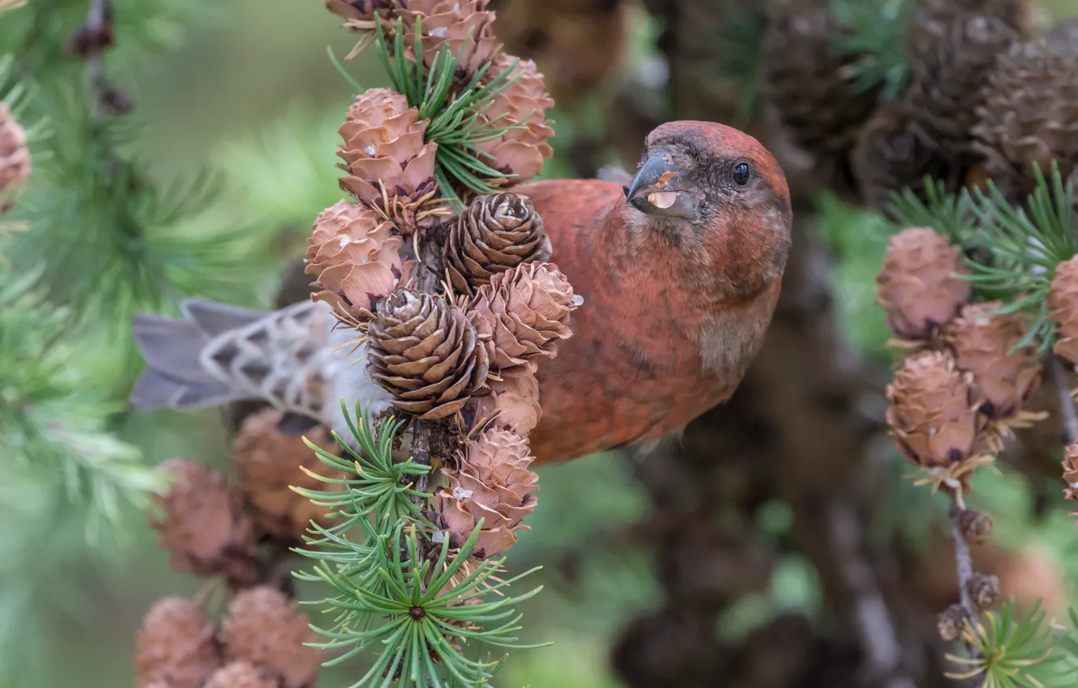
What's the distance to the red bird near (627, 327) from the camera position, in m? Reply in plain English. Looking through the camera, the red bird near (627, 327) is about 0.308 metres away.
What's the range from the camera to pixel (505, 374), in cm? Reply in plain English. Pixel (505, 374) lies at roughly 24.8 centimetres from the camera.
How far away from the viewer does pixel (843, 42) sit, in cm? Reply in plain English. Pixel (843, 42) is at a depth of 33.2 centimetres.
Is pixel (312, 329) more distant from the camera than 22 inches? No
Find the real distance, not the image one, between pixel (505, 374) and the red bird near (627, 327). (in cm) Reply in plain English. Straight-line distance, pixel (505, 374) to the red bird near (627, 327): 6.5 centimetres.
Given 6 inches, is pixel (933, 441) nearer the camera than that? No
